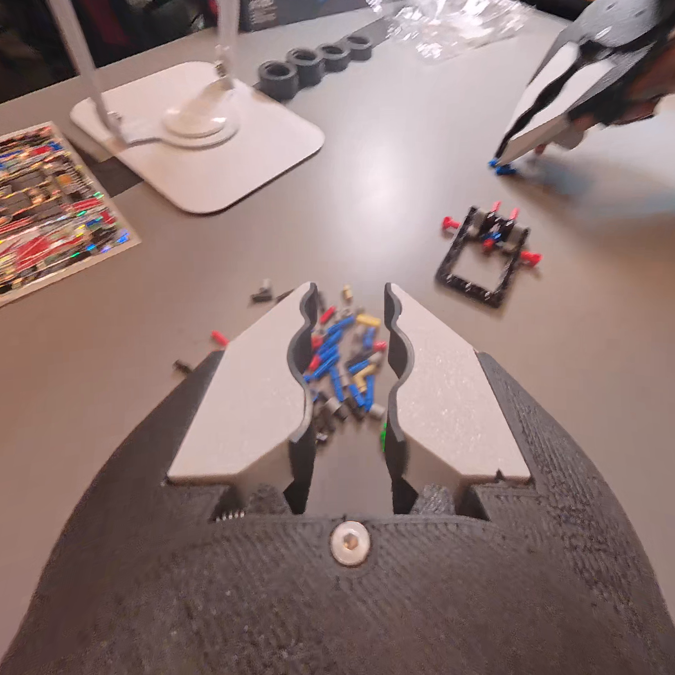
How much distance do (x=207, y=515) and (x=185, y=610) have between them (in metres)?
0.014

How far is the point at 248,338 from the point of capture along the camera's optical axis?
0.101 meters

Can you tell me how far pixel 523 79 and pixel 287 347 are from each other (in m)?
0.536

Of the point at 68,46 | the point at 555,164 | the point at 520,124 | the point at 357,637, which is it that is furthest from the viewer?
the point at 555,164

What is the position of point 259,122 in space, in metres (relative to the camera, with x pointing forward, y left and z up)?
(0.341, 0.081, 0.231)

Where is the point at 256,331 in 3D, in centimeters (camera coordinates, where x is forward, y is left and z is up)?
(10.4, 2.5, 0.3)

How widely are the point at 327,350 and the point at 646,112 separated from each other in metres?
0.366

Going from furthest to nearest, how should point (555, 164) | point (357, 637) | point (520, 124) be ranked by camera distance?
point (555, 164) > point (520, 124) > point (357, 637)

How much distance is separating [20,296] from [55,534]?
16.5 cm

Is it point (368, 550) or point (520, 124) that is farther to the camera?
point (520, 124)

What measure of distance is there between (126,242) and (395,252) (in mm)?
219

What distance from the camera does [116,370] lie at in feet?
0.737

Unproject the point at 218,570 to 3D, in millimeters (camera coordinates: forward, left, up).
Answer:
(50, 17, -33)

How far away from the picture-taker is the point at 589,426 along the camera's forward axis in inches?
8.39

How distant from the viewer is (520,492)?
62 mm

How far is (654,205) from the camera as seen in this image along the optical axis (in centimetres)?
30.8

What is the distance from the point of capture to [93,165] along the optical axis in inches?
12.13

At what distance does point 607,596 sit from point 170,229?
12.48 inches

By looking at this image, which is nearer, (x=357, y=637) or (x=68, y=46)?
(x=357, y=637)

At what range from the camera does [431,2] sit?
1.501 ft

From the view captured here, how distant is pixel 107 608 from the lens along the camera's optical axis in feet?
0.156

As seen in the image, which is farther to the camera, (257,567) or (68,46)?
(68,46)

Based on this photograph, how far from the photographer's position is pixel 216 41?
1.383ft
